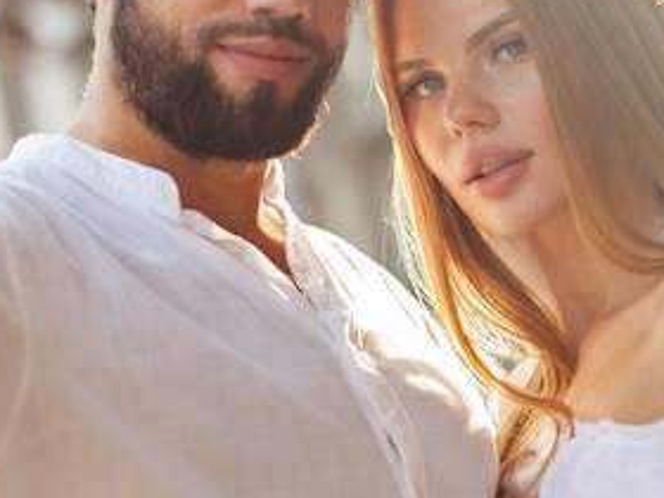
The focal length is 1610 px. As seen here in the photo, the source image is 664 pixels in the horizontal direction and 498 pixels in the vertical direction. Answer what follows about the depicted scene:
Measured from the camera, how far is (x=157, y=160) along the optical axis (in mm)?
2409

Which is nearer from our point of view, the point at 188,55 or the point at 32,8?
the point at 188,55

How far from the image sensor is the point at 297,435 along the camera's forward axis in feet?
6.78

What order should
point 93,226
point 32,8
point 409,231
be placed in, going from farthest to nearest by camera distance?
point 32,8
point 409,231
point 93,226

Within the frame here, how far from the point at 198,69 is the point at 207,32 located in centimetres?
6

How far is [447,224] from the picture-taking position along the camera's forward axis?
3.14 metres

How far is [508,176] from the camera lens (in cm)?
271

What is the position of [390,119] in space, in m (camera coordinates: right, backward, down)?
(0.11, -2.98, -0.24)

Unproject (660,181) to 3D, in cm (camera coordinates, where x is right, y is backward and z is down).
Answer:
(54, -267, -11)

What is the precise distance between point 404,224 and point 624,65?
93cm

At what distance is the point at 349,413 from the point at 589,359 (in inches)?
25.9

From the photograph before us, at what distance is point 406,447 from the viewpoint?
7.34ft

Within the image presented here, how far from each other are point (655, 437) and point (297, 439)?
25.1 inches

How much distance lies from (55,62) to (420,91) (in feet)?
65.7

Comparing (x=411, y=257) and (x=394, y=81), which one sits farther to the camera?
(x=411, y=257)

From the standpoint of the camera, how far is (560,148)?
2633 mm

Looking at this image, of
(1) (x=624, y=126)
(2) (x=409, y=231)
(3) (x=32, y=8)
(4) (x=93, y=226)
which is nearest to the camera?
(4) (x=93, y=226)

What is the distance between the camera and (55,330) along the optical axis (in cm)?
187

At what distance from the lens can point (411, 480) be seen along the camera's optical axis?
2208mm

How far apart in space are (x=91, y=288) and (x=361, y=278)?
2.75ft

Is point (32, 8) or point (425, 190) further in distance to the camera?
point (32, 8)

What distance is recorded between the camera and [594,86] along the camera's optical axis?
2.63 metres

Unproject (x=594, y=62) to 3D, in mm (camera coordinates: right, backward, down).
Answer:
(432, -2647, -307)
